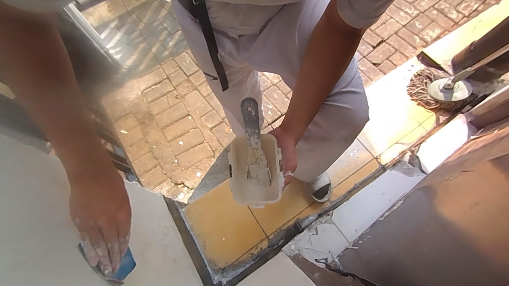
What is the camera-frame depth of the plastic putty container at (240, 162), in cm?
44.3
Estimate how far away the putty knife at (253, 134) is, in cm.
43.1
